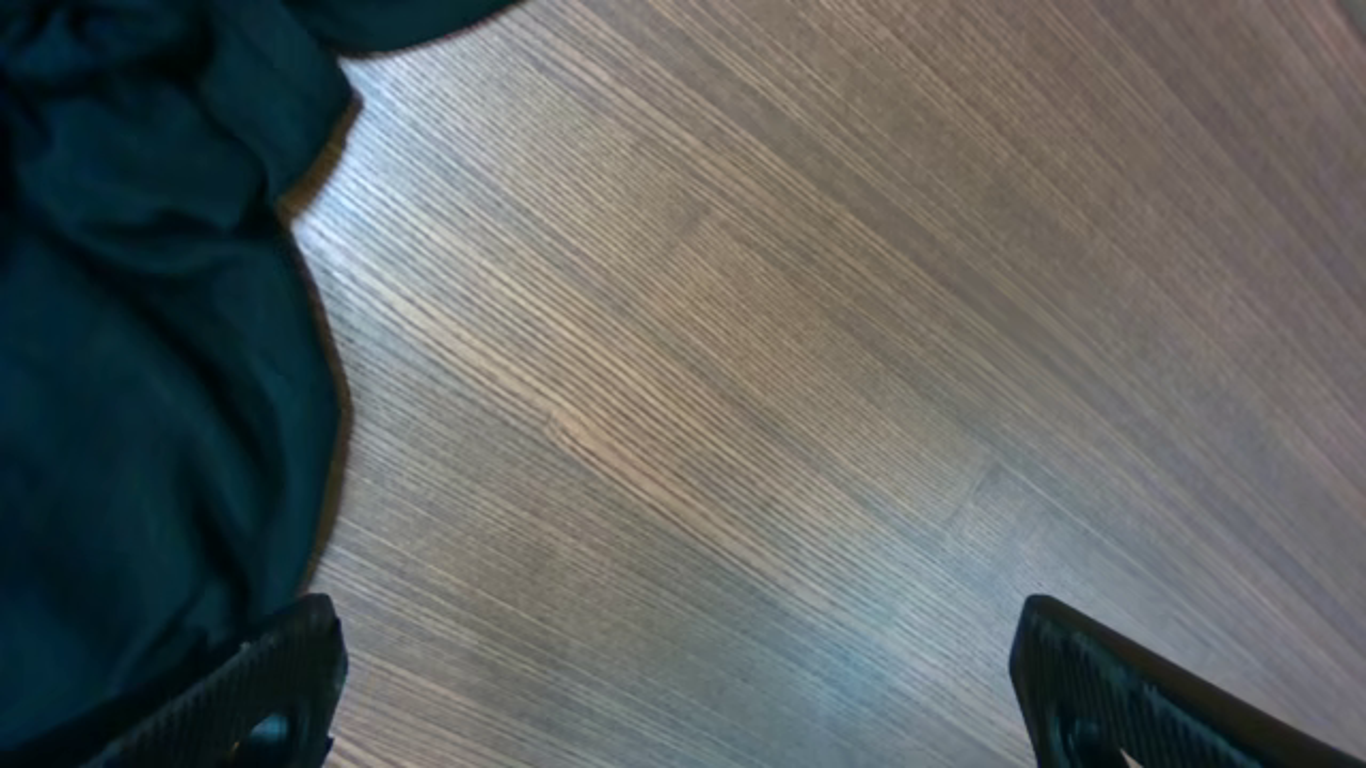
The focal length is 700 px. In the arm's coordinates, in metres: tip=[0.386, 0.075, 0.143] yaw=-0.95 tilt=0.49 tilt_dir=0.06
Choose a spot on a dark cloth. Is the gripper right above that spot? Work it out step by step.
Dark cloth: pixel (178, 97)
Spot straight below the gripper: (561, 458)
Offset right in the picture ≈ -0.109 m
Offset up in the picture ≈ 0.107 m
Picture right, in the arm's axes = (cos(yaw), sin(yaw)) = (cos(-0.95), sin(-0.95)) = (0.582, -0.813)
Picture up, in the arm's axes = (-sin(yaw), cos(yaw)) = (0.813, 0.582)
Move = offset right * picture right + offset up * picture up = -0.109 * (0.582, -0.813) + 0.107 * (0.813, 0.582) = (0.024, 0.151) m
Target = tip + move = (0.386, 0.075) + (0.024, 0.151) = (0.410, 0.226) m
Distance to move = sqrt(0.024^2 + 0.151^2) = 0.153 m
Lined up (within 0.02 m)? 0.153 >= 0.02, so no
